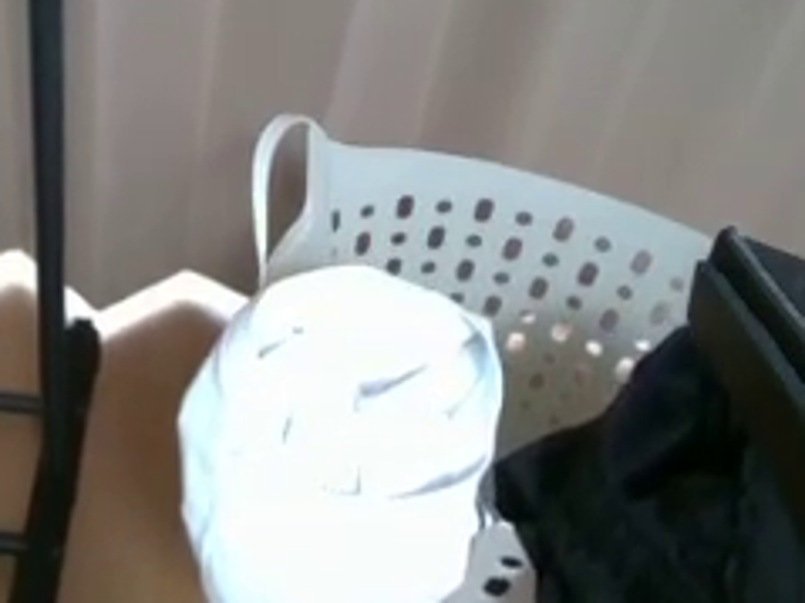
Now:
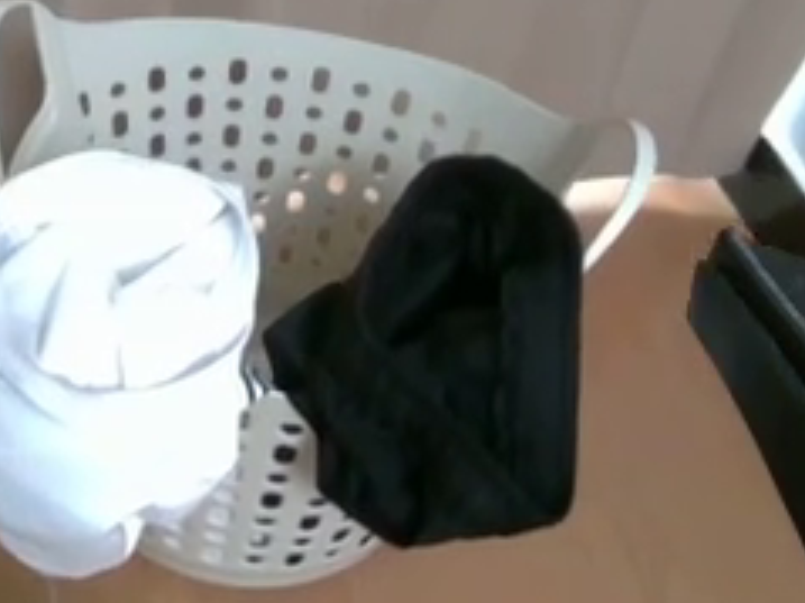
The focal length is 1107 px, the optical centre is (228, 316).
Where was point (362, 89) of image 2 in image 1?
[602, 243]
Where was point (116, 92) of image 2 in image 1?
[365, 214]
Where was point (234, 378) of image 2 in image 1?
[469, 503]
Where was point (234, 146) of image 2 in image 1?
[465, 280]
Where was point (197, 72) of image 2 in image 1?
[444, 206]
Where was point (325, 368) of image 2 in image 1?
[560, 508]
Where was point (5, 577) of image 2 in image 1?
out of view
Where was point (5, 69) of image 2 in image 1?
[277, 178]
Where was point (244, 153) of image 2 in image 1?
[474, 288]
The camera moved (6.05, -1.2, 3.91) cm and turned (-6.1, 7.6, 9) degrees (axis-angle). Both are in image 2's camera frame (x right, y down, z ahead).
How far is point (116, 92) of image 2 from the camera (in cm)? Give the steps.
Match in image 1: (365, 214)
Lens distortion: small
With the camera's turn undone = (365, 214) rotated by (6.1, -7.6, -9) degrees = (192, 86)
Parallax in x = 192 - 116 = 76 px
Pixels from centre = 192 - 228 = -36 px
Depth = (focal length * move right - pixels from centre * move ahead) / parallax = (1107 * 6.05 - (-36) * 3.91) / 76 = (6697.35 - (-140.76)) / 76 = 6838.11 / 76 = 90.0 cm
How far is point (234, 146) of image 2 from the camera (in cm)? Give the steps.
Match in image 1: (465, 280)
Lens distortion: small
With the camera's turn undone = (465, 280) rotated by (6.1, -7.6, -9) degrees = (299, 138)
Parallax in x = 299 - 234 = 65 px
Pixels from centre = 299 - 228 = 71 px
Depth = (focal length * move right - pixels from centre * move ahead) / parallax = (1107 * 6.05 - 71 * 3.91) / 65 = (6697.35 - 277.61) / 65 = 6419.74 / 65 = 98.8 cm
